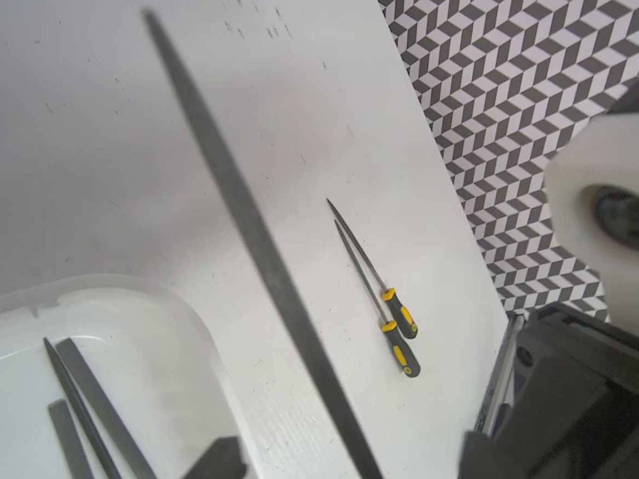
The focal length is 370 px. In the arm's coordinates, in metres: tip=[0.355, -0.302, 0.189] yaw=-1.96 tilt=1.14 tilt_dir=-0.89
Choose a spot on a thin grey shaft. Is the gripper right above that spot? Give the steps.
Thin grey shaft: at (58, 409)
Spot straight below the gripper: (97, 426)
Gap right in the image ~ -0.020 m
Gap up in the image ~ 0.008 m
Image right, in the arm's axes = (cos(yaw), sin(yaw)) = (cos(-1.96), sin(-1.96)) = (-0.379, -0.925)
Image up, in the arm's axes = (-sin(yaw), cos(yaw)) = (0.925, -0.379)
Move = gap right * image right + gap up * image up = -0.020 * (-0.379, -0.925) + 0.008 * (0.925, -0.379) = (0.015, 0.015) m
New position = tip + move = (0.355, -0.302) + (0.015, 0.015) = (0.370, -0.287) m
Distance to move = sqrt(0.015**2 + 0.015**2) = 0.021 m
Lined up (within 0.02 m)? 0.021 >= 0.02, so no
